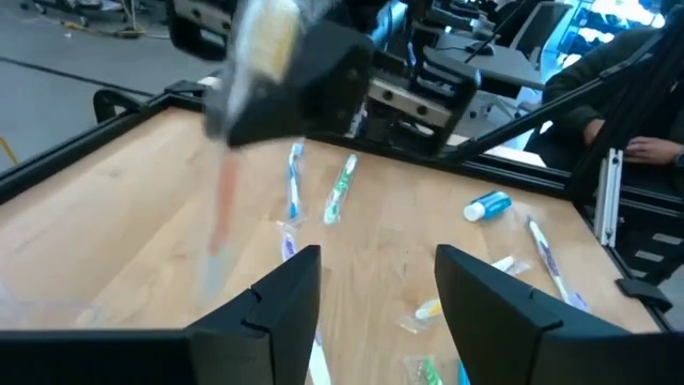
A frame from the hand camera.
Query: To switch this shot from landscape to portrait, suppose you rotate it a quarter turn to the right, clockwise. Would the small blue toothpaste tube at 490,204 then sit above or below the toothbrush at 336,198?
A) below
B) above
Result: A)
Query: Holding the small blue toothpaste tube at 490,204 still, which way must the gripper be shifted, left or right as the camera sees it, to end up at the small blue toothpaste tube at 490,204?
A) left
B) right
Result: B)
